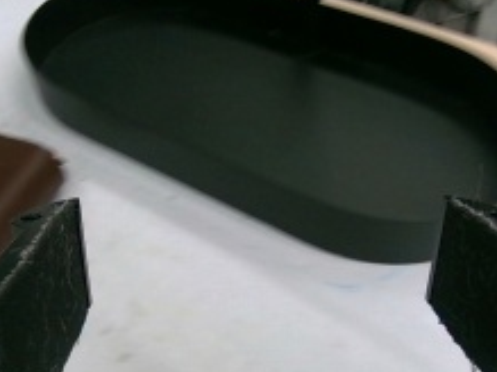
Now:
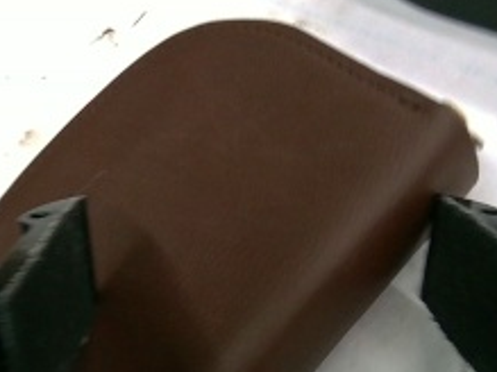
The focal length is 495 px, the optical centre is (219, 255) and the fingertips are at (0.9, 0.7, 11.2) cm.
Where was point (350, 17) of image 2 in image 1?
[28, 126]
